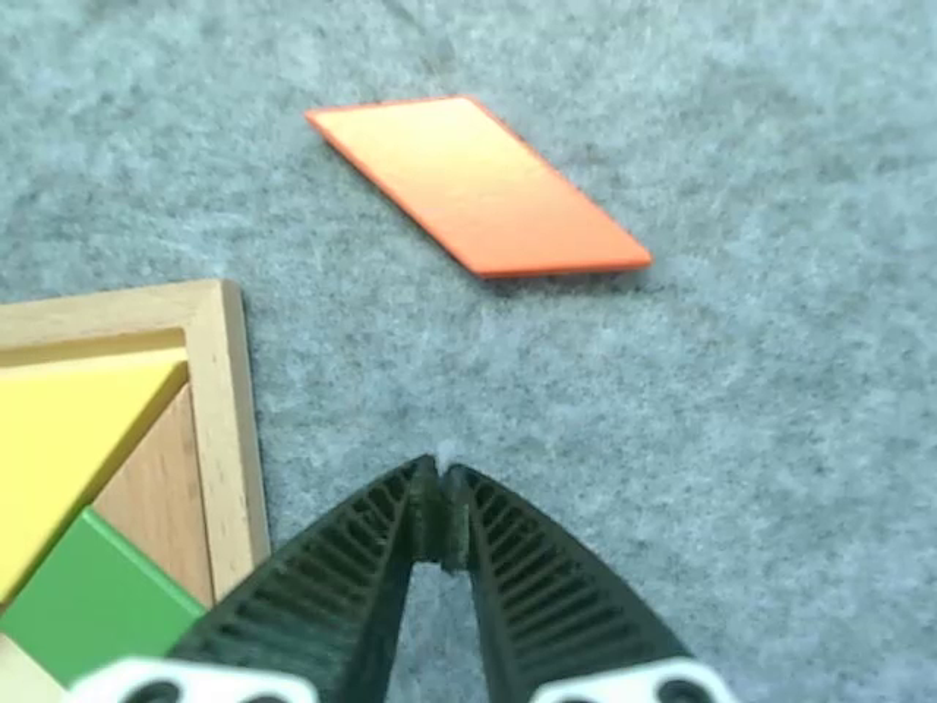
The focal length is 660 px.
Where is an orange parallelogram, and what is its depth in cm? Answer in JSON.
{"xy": [478, 183], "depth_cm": 13.1}
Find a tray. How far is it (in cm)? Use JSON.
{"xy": [227, 394], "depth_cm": 13.8}
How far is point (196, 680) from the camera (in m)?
0.072
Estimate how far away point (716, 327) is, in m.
0.136
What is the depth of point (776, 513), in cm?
13.6
